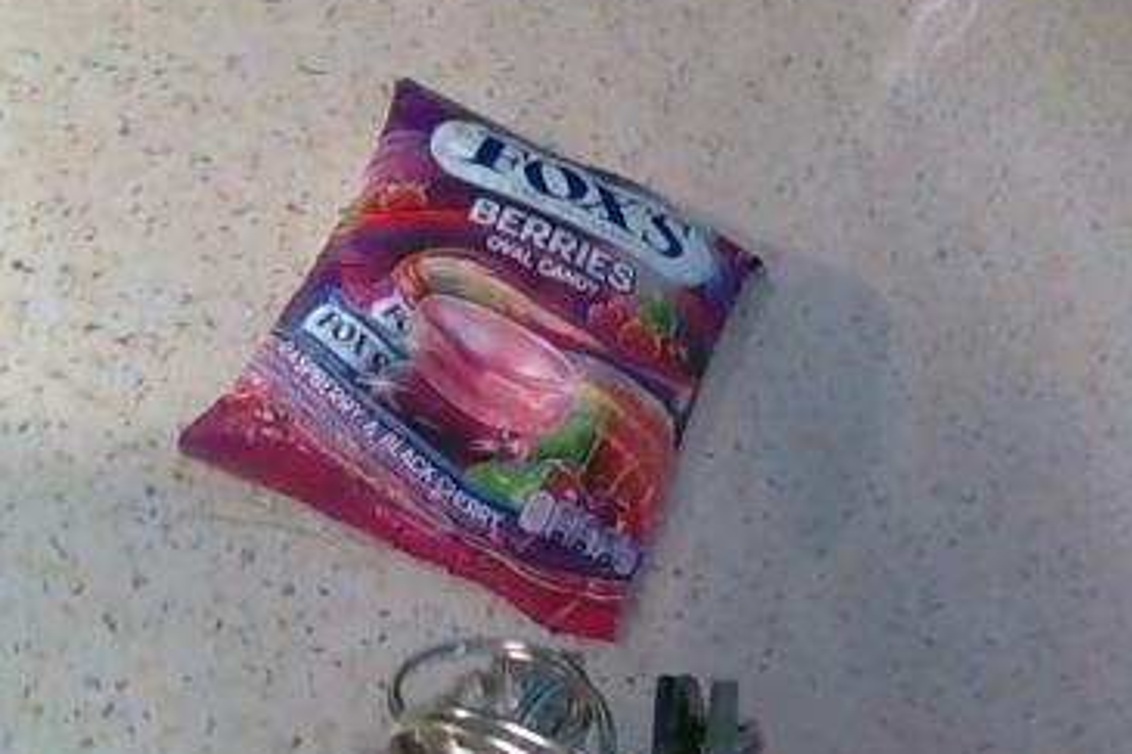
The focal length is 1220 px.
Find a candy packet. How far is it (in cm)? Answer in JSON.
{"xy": [479, 373], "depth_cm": 34.7}
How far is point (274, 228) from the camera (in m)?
0.37
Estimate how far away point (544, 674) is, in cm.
33.2
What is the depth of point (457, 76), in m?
0.43
